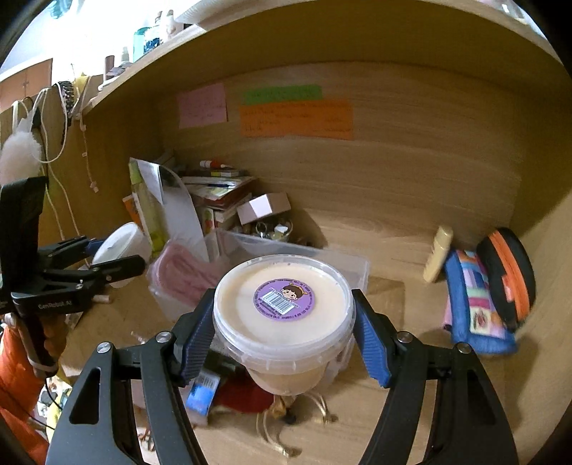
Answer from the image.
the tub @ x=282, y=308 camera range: 10.2 cm
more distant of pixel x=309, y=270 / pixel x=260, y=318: Pixel x=309, y=270
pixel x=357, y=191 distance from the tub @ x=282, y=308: 30.3 cm
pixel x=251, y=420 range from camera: 17.5 cm
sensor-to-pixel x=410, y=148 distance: 27.6 cm
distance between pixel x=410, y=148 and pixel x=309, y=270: 28.2 cm
